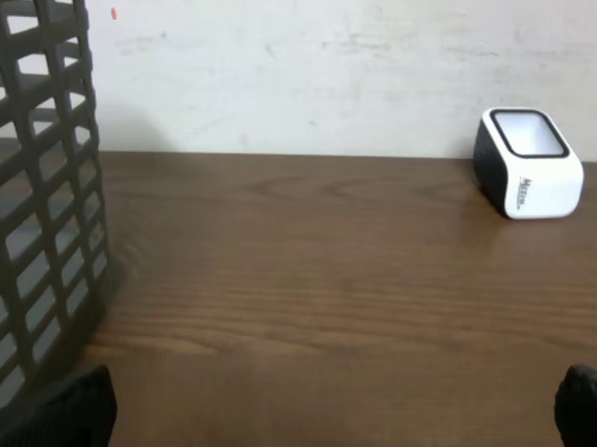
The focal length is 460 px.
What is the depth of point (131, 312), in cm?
34.7
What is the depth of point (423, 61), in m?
0.555
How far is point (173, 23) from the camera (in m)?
0.514
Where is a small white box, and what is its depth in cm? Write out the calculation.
Position in the image: (530, 172)
Opposite edges: (474, 163), (580, 163)
Span in the image = 580 − 474 = 106 px
Real span ≈ 11.4 cm
Distance from the camera = focal length × real span / span in the image = 460 × 11.4 / 106 = 49.5 cm
